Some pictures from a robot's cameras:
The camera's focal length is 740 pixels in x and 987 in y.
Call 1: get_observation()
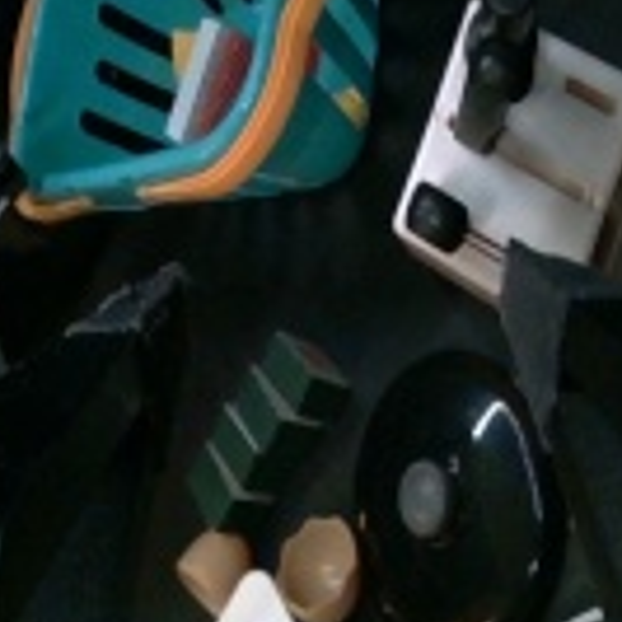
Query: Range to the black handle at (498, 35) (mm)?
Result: I'd estimate 201 mm.
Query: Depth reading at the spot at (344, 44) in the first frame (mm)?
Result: The spot at (344, 44) in the first frame sits about 402 mm away.
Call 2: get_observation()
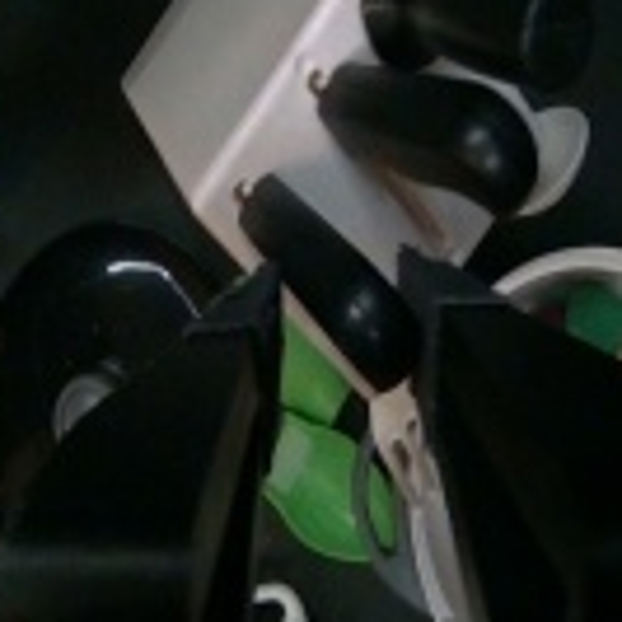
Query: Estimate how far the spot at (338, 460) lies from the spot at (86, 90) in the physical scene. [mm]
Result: It's about 152 mm.
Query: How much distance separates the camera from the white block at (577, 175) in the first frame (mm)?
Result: 246 mm, roughly.
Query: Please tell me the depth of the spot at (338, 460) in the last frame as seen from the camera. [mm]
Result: I'd say 285 mm.
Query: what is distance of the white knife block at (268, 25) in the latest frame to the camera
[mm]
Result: Roughly 174 mm.
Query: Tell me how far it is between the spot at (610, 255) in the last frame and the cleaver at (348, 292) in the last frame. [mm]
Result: I get 139 mm.
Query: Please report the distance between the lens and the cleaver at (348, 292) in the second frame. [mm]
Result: I'd say 123 mm.
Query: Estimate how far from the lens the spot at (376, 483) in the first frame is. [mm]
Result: 395 mm, roughly.
